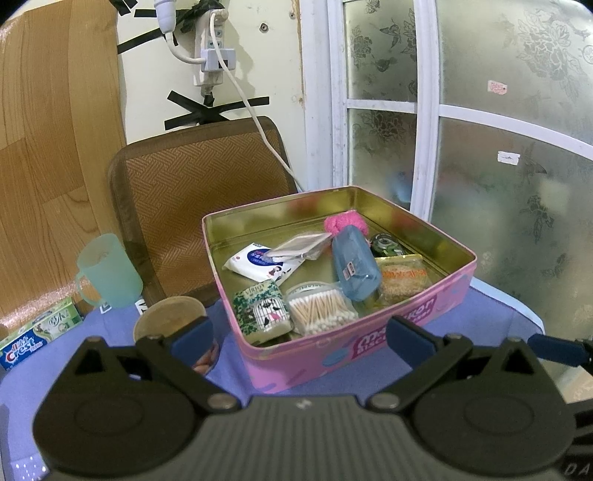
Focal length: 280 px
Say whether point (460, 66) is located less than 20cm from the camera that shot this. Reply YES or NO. NO
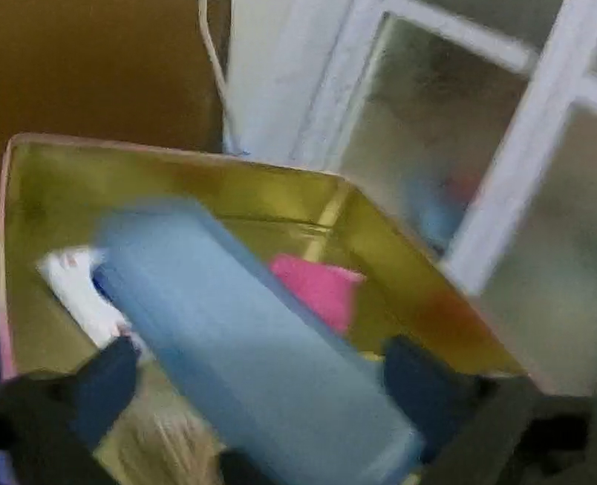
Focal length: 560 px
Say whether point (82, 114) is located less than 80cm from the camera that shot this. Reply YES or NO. YES
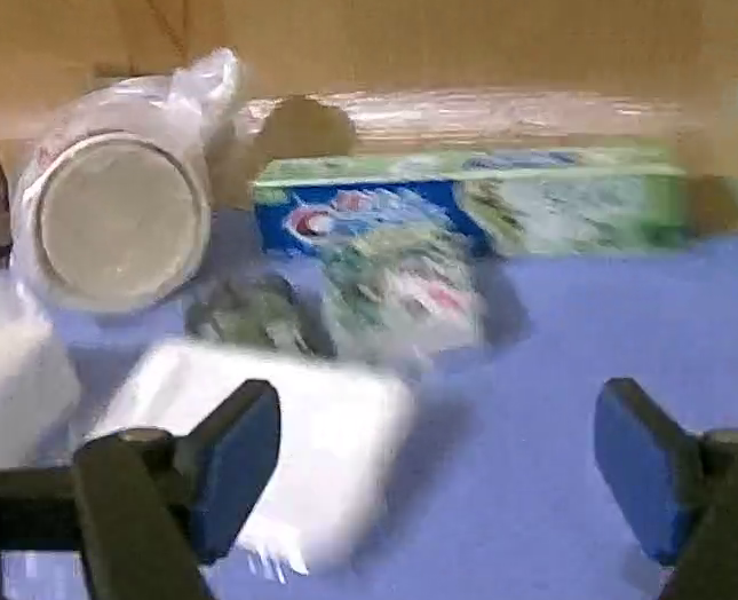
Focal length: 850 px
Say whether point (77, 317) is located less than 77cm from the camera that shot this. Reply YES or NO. YES
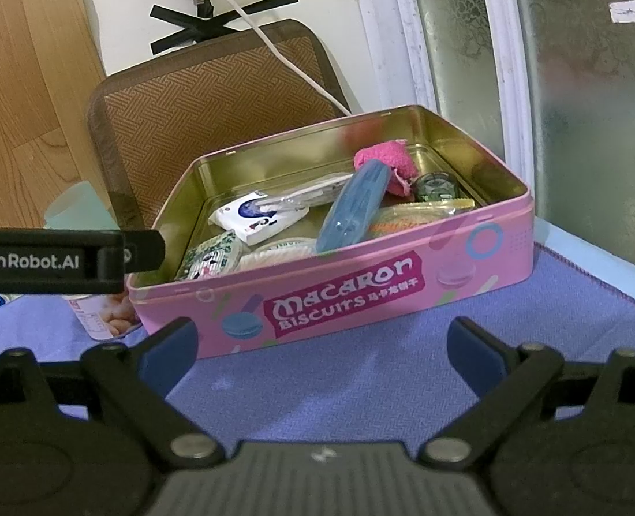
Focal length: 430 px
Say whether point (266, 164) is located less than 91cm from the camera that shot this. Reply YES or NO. YES
